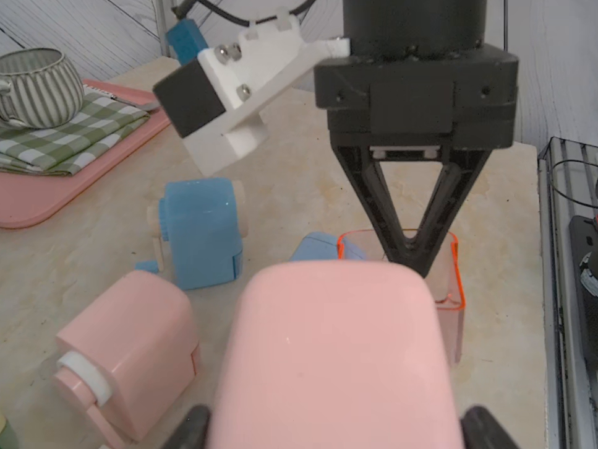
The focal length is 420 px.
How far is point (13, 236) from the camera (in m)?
0.390
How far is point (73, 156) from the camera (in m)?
0.482
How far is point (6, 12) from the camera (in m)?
0.542
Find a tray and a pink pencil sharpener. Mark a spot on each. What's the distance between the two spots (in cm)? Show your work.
Tray: pixel (4, 199), depth: about 42.4 cm
Pink pencil sharpener: pixel (128, 347), depth: about 23.1 cm
Gap in the image plane: about 23.0 cm
Depth gap = 42.4 - 23.1 = 19.3 cm
Distance = sqrt(gap in the image plane^2 + depth gap^2) = sqrt(23.0^2 + 19.3^2) = 30.0 cm
